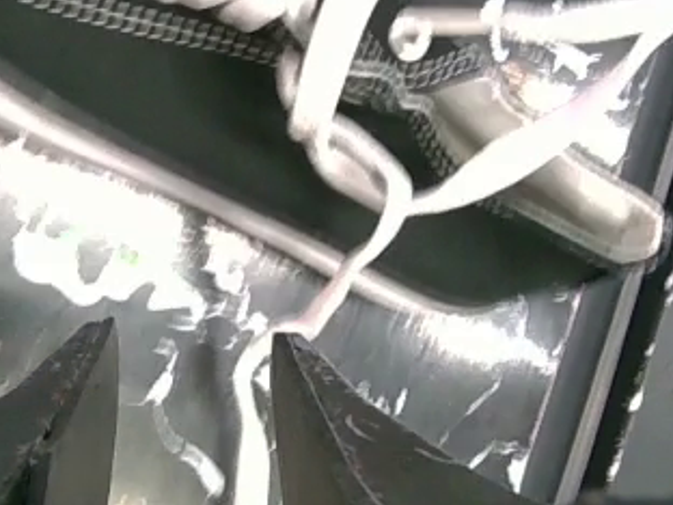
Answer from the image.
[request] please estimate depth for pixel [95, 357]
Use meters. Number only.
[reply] 0.124
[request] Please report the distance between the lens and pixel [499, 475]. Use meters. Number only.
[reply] 0.313
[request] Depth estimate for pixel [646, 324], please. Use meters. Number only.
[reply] 0.352
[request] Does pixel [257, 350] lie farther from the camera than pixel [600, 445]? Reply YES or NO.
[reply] NO
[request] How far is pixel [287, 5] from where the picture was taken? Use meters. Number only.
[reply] 0.179
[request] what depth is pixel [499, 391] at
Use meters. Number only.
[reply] 0.310
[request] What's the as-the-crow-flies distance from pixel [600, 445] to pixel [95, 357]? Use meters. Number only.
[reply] 0.268
